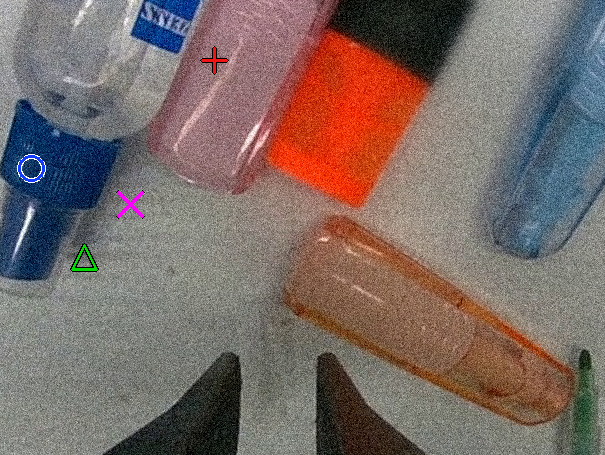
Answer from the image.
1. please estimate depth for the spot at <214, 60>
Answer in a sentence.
I'd say 148 millimeters.
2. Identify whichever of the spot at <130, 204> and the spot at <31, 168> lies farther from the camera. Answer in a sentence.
The spot at <130, 204> is further away.
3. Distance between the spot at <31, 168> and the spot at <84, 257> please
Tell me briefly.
approx 37 millimeters
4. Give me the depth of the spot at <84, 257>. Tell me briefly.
About 171 millimeters.
